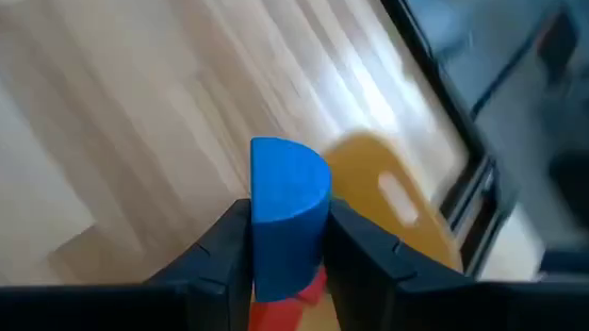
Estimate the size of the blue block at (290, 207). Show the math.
True size ≈ 4.6 cm
Edge pixels: (290, 142), (290, 296)
Size in pixels = 296 - 142 = 154 px
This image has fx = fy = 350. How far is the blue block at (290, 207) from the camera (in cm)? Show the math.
Depth = focal length * true size / size in pixels = 350 * 4.6 / 154 = 10.5 cm
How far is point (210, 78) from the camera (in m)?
0.279
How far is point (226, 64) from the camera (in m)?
0.290
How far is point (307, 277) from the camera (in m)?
0.096
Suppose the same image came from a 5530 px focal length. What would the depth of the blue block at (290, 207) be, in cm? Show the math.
Depth = focal length * true size / size in pixels = 5530 * 4.6 / 154 = 165.2 cm
